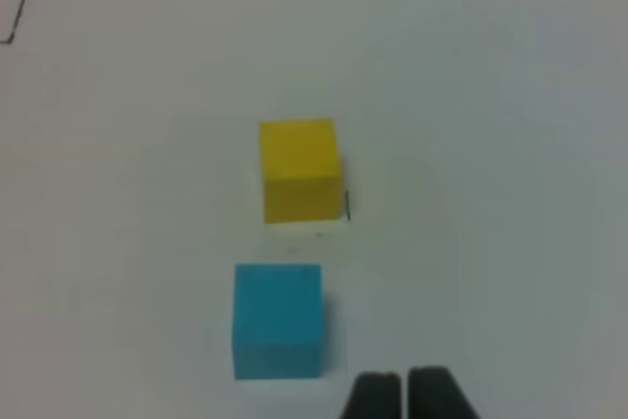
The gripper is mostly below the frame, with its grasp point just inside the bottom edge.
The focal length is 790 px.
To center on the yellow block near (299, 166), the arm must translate left.
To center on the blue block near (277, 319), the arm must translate left.
